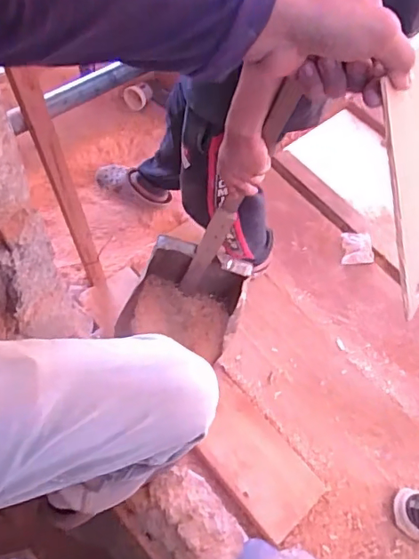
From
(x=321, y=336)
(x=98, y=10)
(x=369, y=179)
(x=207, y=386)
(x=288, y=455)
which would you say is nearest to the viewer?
(x=98, y=10)

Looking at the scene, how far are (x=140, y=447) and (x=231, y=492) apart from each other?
817 mm

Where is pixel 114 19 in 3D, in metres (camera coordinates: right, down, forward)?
(-0.056, -0.154, 0.285)

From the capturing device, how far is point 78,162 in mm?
1822

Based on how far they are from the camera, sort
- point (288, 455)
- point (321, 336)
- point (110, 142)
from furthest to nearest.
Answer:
1. point (110, 142)
2. point (321, 336)
3. point (288, 455)

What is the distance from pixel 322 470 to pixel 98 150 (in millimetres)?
1291

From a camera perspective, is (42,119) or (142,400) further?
(42,119)

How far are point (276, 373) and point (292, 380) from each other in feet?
0.167

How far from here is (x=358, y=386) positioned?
1510mm

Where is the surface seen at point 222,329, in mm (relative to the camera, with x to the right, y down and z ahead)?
(33, 121, 1269)

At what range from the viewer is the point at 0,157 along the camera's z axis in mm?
624

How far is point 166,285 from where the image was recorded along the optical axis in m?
1.371

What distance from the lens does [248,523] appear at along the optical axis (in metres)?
1.263

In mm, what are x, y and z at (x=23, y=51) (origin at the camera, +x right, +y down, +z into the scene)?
(-110, -135, 287)

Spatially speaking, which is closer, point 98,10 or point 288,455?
point 98,10

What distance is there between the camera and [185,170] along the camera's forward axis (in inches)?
40.54

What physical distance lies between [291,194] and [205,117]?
3.024ft

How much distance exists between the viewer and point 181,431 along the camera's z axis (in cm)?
56.9

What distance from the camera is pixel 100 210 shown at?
1.730 meters

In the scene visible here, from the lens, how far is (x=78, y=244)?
131.5 centimetres

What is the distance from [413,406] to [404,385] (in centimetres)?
6.3

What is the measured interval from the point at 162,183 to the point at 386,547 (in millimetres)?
1155

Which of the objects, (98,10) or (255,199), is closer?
(98,10)
